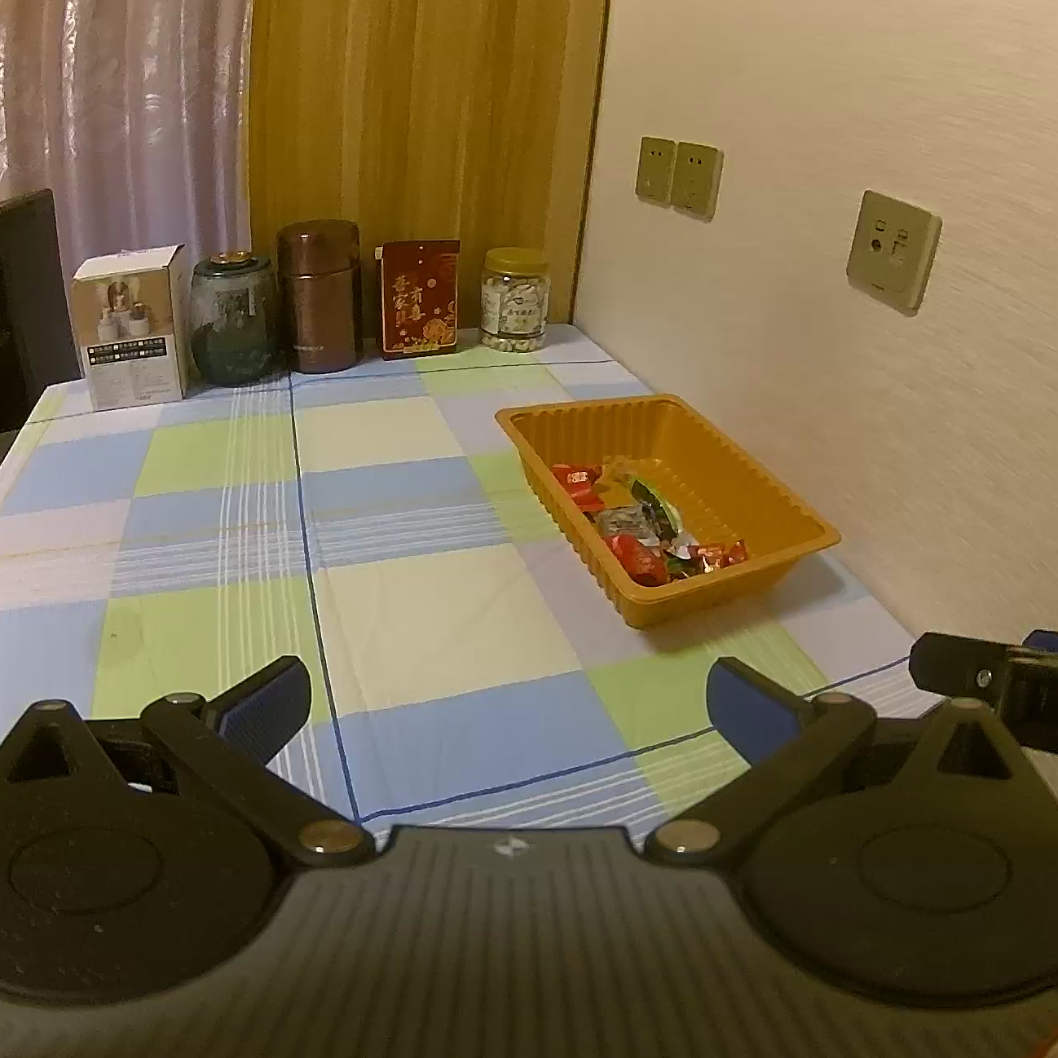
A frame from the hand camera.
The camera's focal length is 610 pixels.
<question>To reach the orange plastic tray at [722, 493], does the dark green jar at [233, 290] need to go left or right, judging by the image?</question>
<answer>Right.</answer>
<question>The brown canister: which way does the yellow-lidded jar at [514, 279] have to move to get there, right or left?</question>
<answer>Left.</answer>
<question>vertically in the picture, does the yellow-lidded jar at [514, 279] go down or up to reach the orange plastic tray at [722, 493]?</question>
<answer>Down.</answer>
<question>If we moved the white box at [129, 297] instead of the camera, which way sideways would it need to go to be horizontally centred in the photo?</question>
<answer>Right.</answer>
